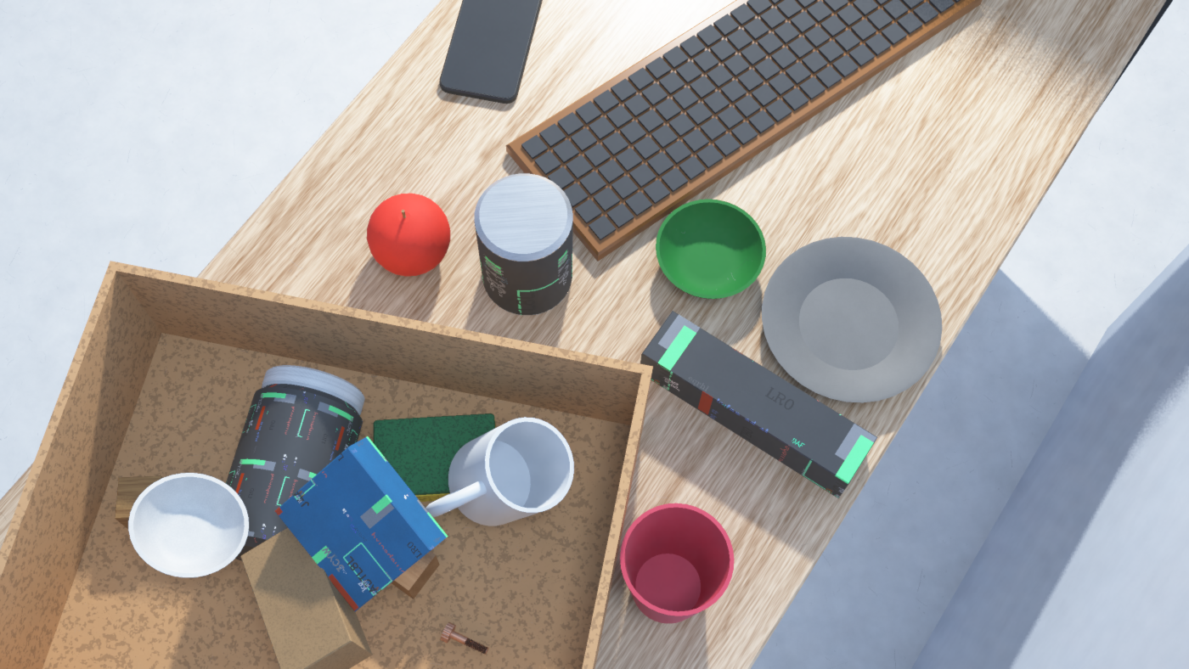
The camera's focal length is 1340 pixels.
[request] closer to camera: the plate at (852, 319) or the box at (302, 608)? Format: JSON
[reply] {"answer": "box"}
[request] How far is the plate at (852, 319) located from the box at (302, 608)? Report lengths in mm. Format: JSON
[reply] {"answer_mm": 492}
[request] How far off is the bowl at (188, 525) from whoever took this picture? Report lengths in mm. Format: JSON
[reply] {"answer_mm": 928}
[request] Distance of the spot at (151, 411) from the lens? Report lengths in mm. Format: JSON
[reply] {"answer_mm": 1047}
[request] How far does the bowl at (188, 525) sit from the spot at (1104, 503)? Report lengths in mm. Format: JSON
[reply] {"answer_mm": 828}
